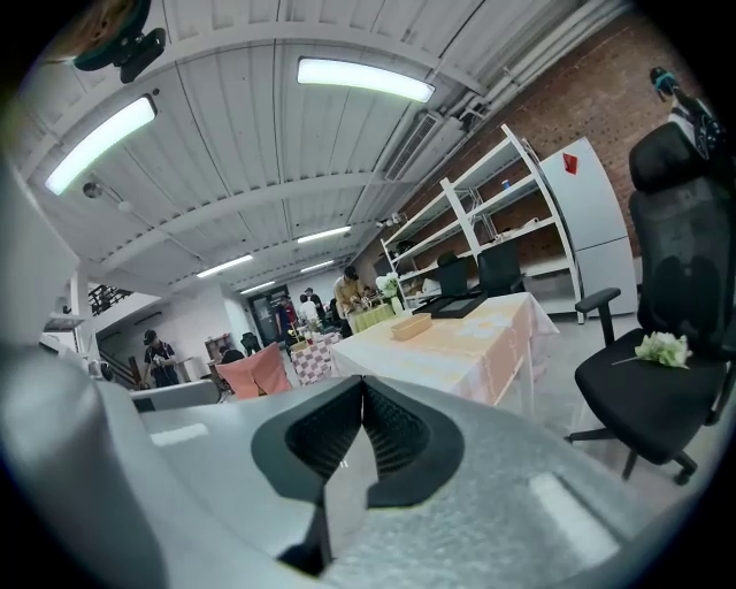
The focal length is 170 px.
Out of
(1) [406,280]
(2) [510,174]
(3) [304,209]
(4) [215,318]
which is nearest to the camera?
(2) [510,174]

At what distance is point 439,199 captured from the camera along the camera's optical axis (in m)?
2.110

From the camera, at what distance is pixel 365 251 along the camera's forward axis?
611.6 centimetres

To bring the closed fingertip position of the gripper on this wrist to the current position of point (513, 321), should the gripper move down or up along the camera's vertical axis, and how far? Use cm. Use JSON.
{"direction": "down", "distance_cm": 3.9}

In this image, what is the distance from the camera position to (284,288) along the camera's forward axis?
5.393 m

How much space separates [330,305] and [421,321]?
4907mm

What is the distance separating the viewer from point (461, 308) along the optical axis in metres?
0.596

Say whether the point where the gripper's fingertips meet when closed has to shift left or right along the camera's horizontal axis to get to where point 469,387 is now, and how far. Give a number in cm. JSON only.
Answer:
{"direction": "right", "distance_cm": 21.8}

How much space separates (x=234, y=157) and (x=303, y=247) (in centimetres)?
336.9

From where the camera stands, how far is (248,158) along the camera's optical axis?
4.847 feet

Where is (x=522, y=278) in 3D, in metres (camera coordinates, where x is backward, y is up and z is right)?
(-1.200, 0.094, 1.374)

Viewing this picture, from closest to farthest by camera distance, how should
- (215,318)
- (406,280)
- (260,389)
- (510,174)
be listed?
(260,389)
(510,174)
(406,280)
(215,318)

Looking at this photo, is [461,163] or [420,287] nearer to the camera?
[461,163]

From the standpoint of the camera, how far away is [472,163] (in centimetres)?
192.5

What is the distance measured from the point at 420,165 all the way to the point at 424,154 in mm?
240

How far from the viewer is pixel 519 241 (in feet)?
5.750

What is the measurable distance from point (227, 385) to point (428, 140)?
624.6 cm

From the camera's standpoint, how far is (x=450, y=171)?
229.9cm

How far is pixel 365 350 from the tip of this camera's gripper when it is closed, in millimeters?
611

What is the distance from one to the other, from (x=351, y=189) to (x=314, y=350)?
111.10 inches

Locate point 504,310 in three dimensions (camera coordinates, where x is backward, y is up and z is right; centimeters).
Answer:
(-48.3, -6.8, 46.4)

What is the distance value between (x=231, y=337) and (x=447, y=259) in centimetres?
577.5

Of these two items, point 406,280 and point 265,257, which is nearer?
point 406,280

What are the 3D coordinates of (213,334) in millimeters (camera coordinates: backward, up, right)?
(-4090, -1321, -4498)

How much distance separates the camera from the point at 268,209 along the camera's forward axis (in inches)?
101.09

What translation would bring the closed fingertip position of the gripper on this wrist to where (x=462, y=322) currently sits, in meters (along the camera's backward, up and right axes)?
(-0.447, -0.062, 0.350)

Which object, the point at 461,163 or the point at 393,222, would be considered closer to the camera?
the point at 461,163
